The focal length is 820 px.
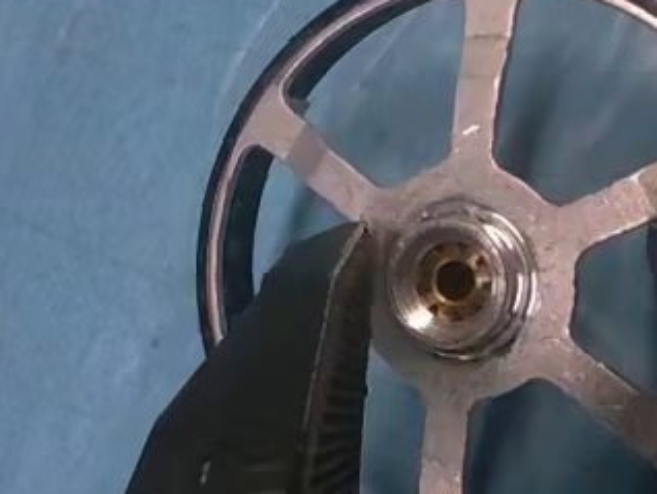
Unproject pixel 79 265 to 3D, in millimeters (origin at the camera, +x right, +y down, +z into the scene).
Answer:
(-49, 3, 169)

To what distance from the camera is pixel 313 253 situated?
9.3 cm

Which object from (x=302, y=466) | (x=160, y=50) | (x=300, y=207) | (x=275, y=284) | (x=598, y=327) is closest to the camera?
(x=302, y=466)

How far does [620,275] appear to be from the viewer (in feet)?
0.36

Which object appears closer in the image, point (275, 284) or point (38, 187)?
point (275, 284)

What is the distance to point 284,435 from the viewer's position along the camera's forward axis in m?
0.07

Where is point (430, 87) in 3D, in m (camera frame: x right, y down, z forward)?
(0.017, -0.027, 0.134)

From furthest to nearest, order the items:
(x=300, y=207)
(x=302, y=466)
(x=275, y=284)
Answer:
(x=300, y=207) → (x=275, y=284) → (x=302, y=466)

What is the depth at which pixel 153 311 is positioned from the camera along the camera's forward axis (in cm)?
15.8

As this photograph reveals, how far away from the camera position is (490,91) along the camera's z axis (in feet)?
0.34

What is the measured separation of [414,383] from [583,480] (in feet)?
0.09

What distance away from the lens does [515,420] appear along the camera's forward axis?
0.11 meters

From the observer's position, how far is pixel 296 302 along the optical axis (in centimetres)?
8.3

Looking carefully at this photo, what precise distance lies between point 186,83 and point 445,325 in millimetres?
85

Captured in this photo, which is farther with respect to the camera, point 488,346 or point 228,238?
point 228,238

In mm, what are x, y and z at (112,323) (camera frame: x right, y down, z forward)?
(-41, 14, 163)

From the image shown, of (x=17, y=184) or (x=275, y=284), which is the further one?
(x=17, y=184)

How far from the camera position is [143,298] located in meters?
0.16

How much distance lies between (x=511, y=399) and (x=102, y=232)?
9.2 centimetres

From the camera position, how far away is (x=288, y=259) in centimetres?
9.3

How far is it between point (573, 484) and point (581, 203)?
39 mm

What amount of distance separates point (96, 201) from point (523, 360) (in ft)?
0.34

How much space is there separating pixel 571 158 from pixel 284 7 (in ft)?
0.21
